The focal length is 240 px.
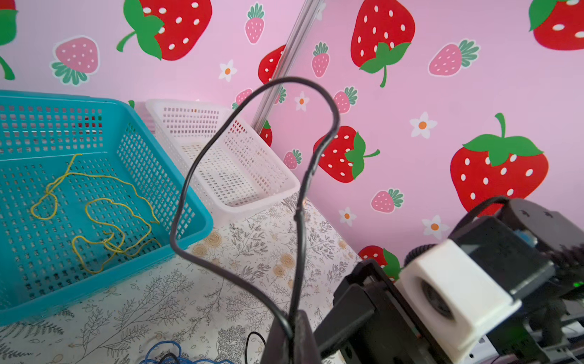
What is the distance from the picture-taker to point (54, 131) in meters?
0.433

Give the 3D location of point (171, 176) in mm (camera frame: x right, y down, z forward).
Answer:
(-221, -10, 434)

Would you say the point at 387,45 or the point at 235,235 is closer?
the point at 235,235

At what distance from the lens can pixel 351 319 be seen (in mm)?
150

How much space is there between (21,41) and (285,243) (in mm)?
608

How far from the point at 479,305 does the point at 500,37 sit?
650 millimetres

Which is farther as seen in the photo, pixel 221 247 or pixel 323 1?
pixel 323 1

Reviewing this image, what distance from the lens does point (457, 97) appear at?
0.570 metres

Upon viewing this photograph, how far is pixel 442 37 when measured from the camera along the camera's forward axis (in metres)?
0.571

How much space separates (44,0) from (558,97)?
0.943m

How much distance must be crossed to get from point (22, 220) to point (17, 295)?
11.7 centimetres

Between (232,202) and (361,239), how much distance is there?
438 millimetres

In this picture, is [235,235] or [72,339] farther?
[235,235]

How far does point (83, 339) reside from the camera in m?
0.301

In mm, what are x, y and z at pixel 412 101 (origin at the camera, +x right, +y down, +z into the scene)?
(316, -196, 627)

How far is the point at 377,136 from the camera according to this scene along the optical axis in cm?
69.5

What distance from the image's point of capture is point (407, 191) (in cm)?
66.9

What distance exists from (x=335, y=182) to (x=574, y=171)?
529 mm

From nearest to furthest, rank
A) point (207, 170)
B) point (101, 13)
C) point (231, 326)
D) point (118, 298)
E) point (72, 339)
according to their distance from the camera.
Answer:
point (72, 339)
point (118, 298)
point (231, 326)
point (101, 13)
point (207, 170)

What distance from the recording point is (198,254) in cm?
46.4

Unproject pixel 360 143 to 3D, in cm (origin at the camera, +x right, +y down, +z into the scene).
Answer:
(20.9, -10.9, 72.8)

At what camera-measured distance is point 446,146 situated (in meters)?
0.597

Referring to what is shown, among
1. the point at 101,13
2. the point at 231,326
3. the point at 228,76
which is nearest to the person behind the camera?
the point at 231,326
